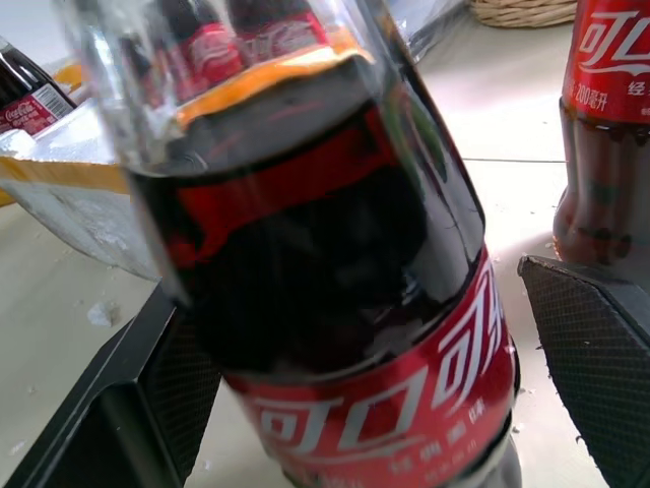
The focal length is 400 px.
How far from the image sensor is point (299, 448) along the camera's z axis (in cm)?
6.4

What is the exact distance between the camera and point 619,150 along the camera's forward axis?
11.7 cm

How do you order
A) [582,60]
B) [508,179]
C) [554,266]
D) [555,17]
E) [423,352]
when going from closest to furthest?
[423,352], [554,266], [582,60], [508,179], [555,17]

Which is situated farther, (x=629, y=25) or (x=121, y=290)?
(x=121, y=290)

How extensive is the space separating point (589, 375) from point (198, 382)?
0.227 feet

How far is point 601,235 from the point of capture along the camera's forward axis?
0.141 metres

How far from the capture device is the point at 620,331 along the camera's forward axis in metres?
0.062

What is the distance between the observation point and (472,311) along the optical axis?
6.7 cm

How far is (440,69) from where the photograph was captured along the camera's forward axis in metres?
0.337

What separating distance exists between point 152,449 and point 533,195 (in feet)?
0.659

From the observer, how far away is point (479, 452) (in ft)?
0.231

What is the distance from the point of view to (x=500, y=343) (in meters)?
0.072

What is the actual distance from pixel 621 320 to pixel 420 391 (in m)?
0.033

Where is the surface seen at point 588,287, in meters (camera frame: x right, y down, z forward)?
(0.047, 0.008, 0.070)

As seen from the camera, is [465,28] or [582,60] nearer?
[582,60]

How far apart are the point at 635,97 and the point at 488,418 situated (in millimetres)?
94

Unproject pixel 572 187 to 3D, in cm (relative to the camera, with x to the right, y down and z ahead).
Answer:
(9.2, -2.1, 14.6)

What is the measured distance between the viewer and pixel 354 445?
6.2cm

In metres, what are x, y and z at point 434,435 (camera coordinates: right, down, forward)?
(0.018, 0.031, 0.065)

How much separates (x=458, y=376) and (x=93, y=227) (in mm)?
240

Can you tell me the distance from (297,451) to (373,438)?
0.042 feet

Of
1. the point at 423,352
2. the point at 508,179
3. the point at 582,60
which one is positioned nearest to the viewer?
the point at 423,352

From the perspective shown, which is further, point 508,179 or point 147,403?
point 508,179
